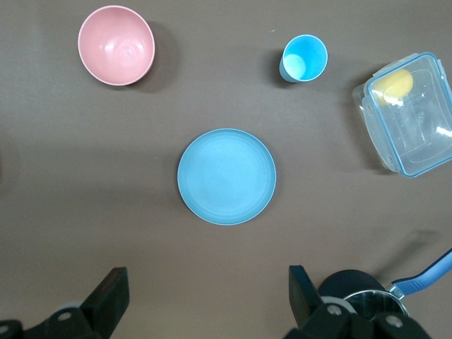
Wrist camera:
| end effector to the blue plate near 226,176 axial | 41 centimetres |
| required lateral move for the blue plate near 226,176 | Right |
